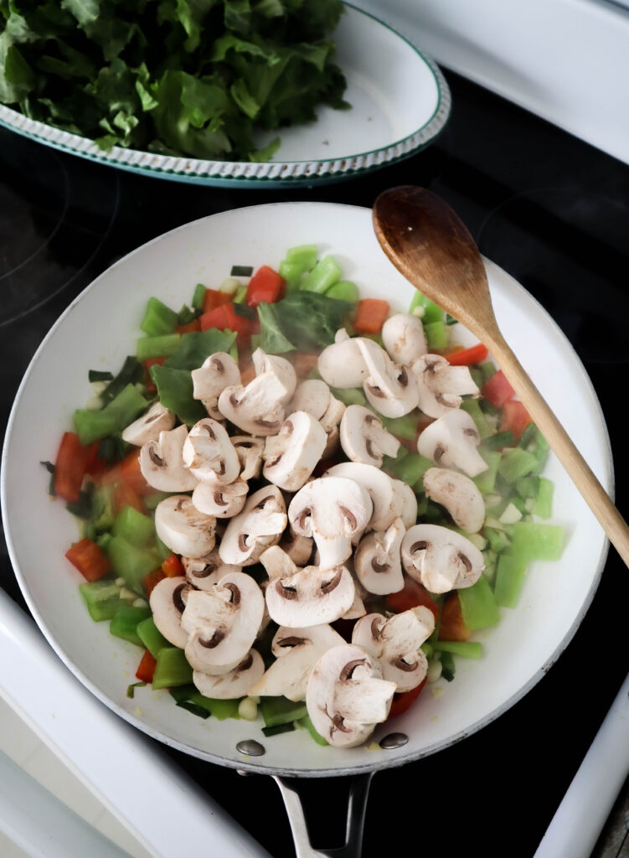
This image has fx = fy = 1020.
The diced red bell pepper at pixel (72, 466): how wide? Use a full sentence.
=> A gripper closing on the diced red bell pepper at pixel (72, 466) needs an opening of about 1.7 centimetres.
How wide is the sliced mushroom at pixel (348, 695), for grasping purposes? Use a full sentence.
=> The sliced mushroom at pixel (348, 695) is approximately 3.8 centimetres in width.
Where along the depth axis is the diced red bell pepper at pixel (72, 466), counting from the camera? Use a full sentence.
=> The photo places the diced red bell pepper at pixel (72, 466) at a depth of 52.0 centimetres.
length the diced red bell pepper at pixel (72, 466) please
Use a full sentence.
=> Physically, the diced red bell pepper at pixel (72, 466) is about 3.3 centimetres in length.
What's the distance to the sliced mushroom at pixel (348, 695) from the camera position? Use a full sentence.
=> The z-distance from the camera to the sliced mushroom at pixel (348, 695) is 44.9 centimetres.
